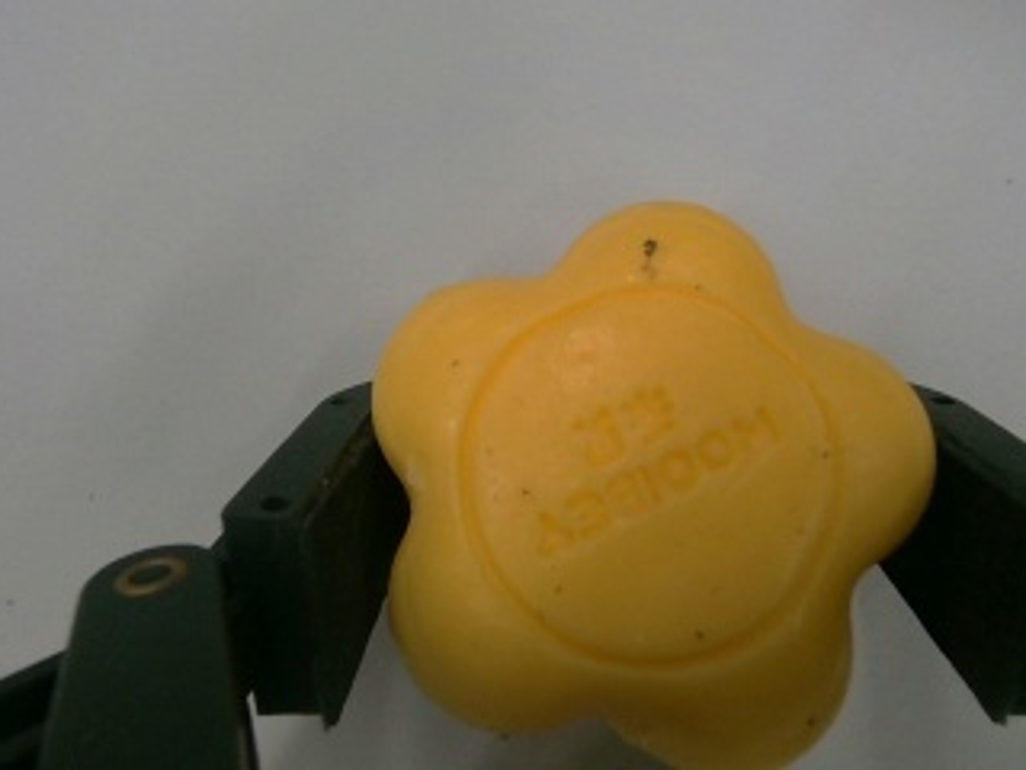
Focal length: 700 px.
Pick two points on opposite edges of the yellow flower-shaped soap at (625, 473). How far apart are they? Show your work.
Actual size ~ 5.3 cm
Endpoints: (377, 424), (905, 530)
Size in the image = sqrt((905 - 377)**2 + (530 - 424)**2) = 539 px
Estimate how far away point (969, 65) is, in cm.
12.1
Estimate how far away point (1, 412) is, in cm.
11.1
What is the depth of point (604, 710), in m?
0.06
